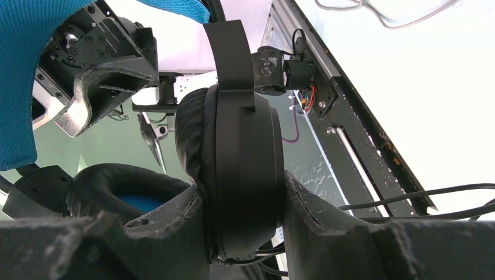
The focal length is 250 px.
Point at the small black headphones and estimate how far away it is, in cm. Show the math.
Location: (227, 125)
Edges: (209, 23), (247, 255)
Size in the image = √((247 - 209)² + (255 - 23)²) = 235 px
True size ≈ 11.2 cm
Depth = focal length · true size / size in the image = 250 · 11.2 / 235 = 11.9 cm
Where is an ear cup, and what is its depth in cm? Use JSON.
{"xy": [107, 181], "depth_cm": 15.4}
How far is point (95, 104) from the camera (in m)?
0.218
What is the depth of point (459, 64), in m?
0.271
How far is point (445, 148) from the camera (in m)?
0.291
